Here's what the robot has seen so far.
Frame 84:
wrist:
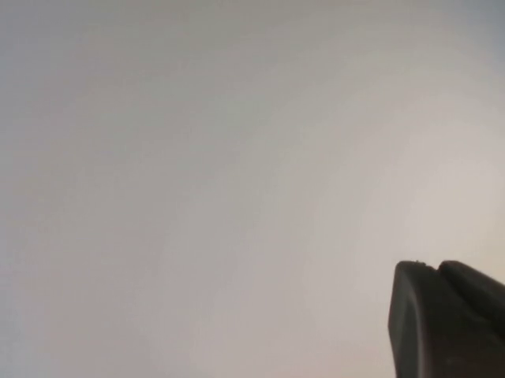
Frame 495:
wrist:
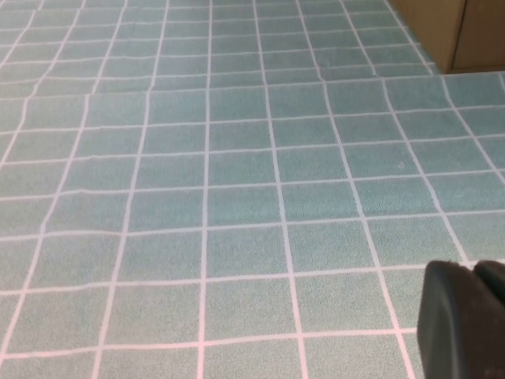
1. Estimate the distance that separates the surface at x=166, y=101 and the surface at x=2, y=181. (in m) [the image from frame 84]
0.213 m
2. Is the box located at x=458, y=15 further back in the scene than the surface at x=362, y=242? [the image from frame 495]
Yes
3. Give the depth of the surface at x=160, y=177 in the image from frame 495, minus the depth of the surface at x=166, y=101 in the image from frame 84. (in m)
-0.225 m
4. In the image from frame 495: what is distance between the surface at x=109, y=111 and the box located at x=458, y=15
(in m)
0.274 m
